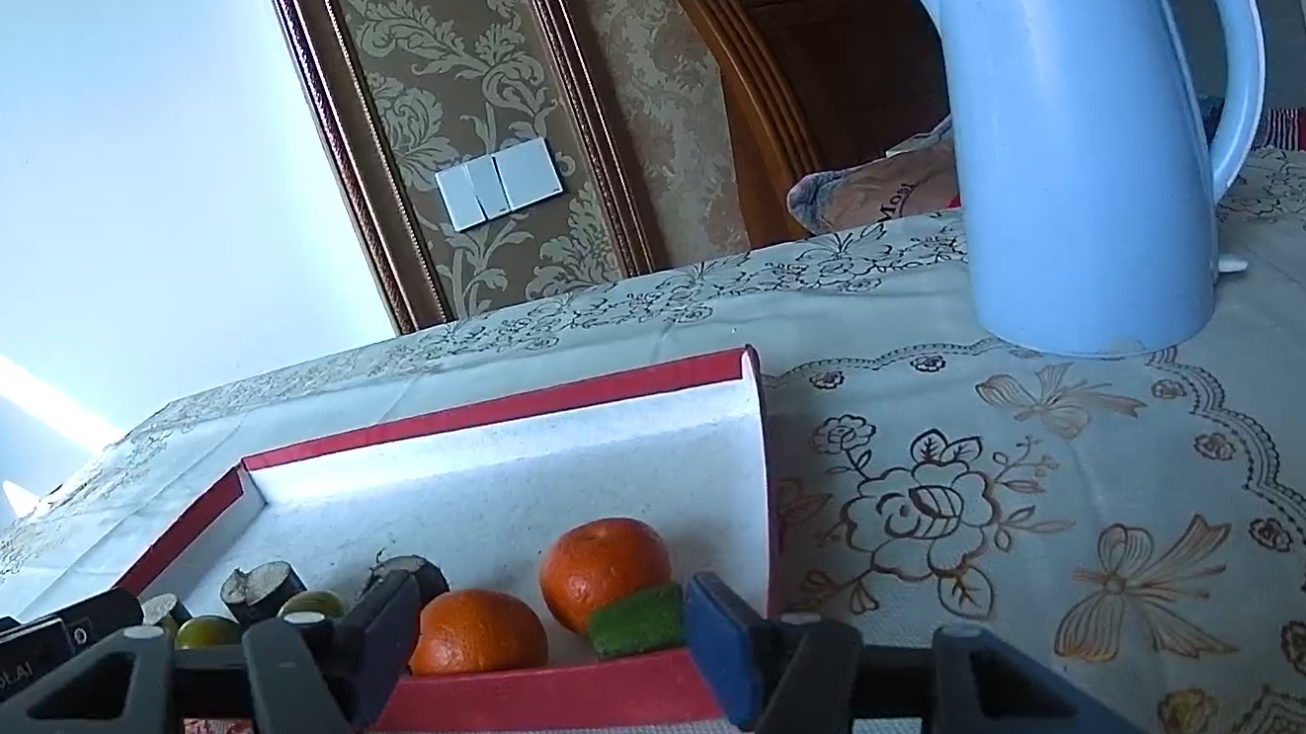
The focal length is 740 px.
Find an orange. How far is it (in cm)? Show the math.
Position in the image: (598, 562)
Opposite edges: (545, 602), (655, 532)
Size in the image = sqrt((655 - 545)^2 + (602 - 532)^2) = 130 px
Real size: about 4.3 cm
Distance from the camera = focal length * real size / size in the image = 740 * 4.3 / 130 = 24.5 cm
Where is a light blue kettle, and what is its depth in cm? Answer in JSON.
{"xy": [1092, 183], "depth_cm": 25.8}
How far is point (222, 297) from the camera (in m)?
0.971
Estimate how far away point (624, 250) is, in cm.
113.3
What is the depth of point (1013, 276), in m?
0.309
